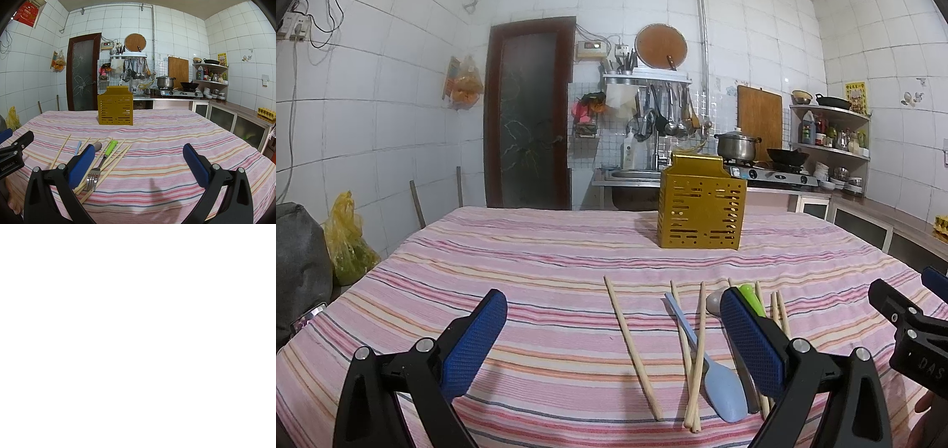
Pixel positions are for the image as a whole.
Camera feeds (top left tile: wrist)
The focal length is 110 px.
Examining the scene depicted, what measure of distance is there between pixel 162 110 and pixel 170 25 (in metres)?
1.98

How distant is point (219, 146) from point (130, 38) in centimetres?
190.3

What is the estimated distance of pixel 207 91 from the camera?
1725 mm

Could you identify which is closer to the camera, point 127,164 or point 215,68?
point 127,164

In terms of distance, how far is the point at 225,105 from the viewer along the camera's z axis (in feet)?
3.46

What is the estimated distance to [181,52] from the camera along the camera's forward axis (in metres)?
1.68

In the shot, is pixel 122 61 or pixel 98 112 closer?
pixel 98 112

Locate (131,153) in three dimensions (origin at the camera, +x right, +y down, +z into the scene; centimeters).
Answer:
(-1.8, 10.5, 26.1)

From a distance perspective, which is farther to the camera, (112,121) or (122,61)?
(122,61)

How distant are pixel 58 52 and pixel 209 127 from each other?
2397mm

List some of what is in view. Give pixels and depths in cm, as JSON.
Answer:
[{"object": "gas stove", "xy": [181, 93], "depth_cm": 135.5}, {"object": "dark brown door", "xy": [82, 72], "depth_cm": 159.2}, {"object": "green handle", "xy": [110, 148], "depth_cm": 27.0}]

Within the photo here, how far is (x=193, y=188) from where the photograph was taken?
139mm

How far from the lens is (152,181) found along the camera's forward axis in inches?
6.80

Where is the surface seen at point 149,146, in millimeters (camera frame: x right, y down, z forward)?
(32, 95, 298)

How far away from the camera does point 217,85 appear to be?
1.62 meters

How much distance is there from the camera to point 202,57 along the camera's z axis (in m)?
1.74

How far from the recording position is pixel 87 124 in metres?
0.45

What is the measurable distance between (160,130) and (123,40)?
5.752 ft
